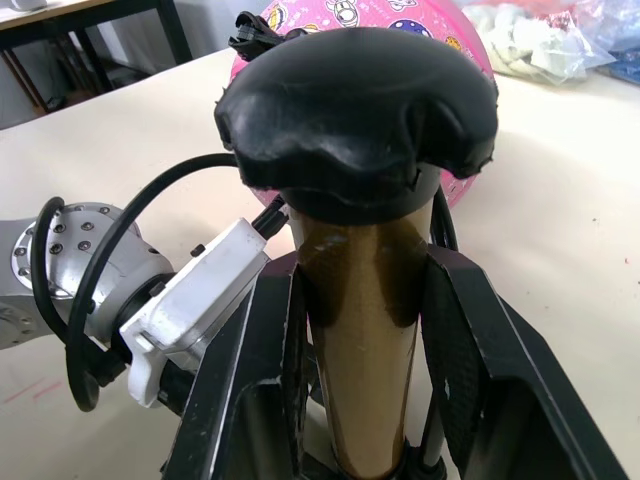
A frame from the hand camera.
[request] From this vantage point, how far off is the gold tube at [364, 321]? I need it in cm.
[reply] 8.4 centimeters
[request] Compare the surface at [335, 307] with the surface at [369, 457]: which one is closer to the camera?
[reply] The surface at [335, 307]
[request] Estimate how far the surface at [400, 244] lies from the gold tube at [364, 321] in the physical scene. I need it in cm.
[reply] 2.1 centimeters
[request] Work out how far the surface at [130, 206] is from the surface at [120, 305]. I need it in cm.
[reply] 4.8 centimeters
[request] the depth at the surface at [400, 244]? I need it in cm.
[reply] 7.4 centimeters
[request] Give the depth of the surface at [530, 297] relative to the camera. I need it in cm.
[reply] 22.3 centimeters
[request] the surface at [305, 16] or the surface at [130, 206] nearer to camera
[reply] The surface at [130, 206]
